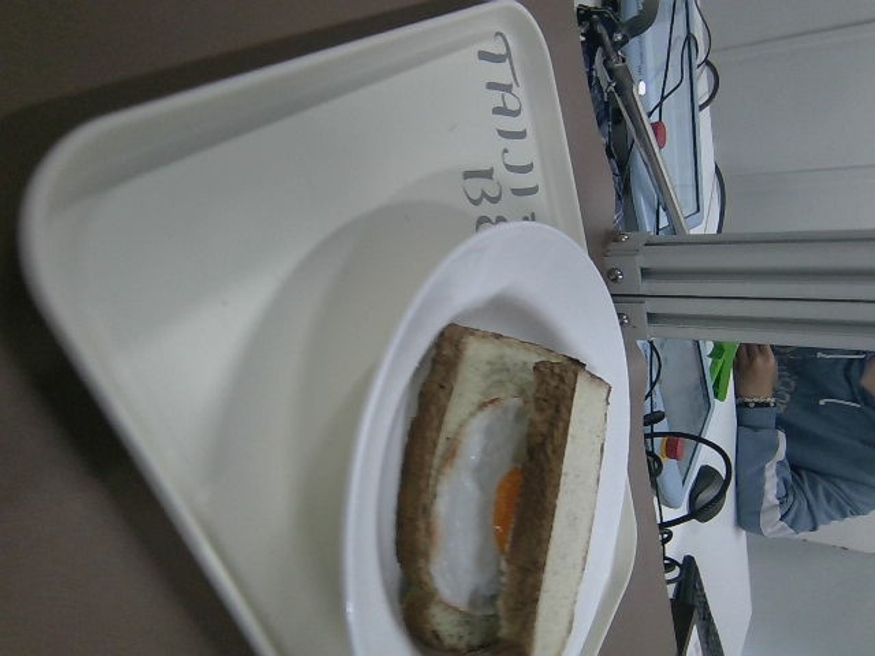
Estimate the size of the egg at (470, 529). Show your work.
True span ~ 8.5 cm
Edges: (457, 607), (492, 400)
Span in pixels = sqrt((492 - 457)**2 + (607 - 400)**2) = 210 px
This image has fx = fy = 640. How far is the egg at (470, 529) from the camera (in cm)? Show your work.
Depth = focal length * true span / span in pixels = 640 * 8.5 / 210 = 25.9 cm
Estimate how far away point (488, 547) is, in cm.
26.2
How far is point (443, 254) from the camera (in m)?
0.277
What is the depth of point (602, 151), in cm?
40.6
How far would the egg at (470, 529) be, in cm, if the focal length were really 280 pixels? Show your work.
Depth = focal length * true span / span in pixels = 280 * 8.5 / 210 = 11.3 cm
